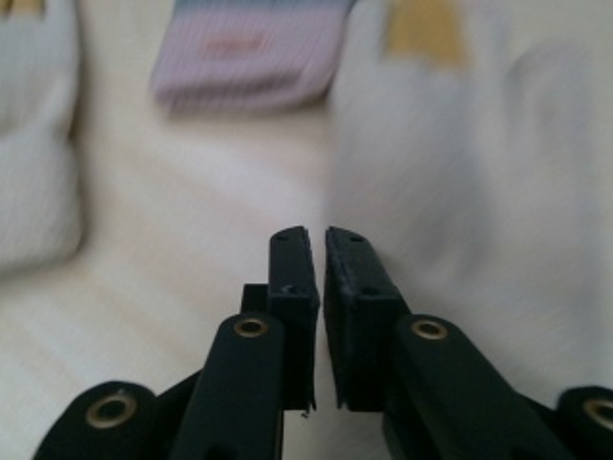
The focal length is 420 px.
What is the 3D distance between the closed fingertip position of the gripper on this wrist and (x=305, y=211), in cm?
4.6

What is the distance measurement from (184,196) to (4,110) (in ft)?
0.298

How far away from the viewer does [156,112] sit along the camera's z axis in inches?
7.10

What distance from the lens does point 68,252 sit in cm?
14.7

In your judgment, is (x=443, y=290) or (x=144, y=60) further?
(x=144, y=60)

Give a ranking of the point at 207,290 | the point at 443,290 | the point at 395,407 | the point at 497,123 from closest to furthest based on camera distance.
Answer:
1. the point at 395,407
2. the point at 443,290
3. the point at 207,290
4. the point at 497,123

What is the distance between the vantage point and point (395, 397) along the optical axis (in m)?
0.072

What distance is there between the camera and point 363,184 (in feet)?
0.480

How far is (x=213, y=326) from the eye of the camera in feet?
0.452

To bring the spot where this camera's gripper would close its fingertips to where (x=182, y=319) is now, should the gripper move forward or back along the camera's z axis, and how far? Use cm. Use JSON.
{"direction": "forward", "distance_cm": 2.6}

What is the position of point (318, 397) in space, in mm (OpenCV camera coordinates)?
(3, 46, 115)

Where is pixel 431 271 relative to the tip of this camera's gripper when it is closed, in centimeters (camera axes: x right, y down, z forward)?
(3.7, 0.4, 1.5)

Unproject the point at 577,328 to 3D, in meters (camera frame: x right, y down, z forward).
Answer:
(0.082, 0.030, 0.133)

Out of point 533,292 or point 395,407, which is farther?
point 533,292

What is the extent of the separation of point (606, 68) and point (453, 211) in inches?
3.92

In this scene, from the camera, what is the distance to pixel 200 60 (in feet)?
0.541

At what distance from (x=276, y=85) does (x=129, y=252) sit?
0.282 ft

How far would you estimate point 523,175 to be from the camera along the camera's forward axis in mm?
157

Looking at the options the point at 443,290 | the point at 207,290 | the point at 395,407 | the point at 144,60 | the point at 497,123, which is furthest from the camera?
the point at 144,60

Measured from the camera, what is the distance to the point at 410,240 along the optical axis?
0.130 meters

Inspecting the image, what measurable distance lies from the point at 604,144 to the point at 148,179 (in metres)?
0.174

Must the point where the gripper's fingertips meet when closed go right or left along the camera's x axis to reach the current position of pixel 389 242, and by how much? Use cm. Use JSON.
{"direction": "right", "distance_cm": 2.5}

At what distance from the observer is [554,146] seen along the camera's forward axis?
0.163 meters

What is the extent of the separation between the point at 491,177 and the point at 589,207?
34mm

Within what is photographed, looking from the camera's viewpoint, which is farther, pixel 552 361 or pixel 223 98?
pixel 223 98

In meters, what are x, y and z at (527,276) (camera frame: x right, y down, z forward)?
(0.072, 0.015, 0.141)
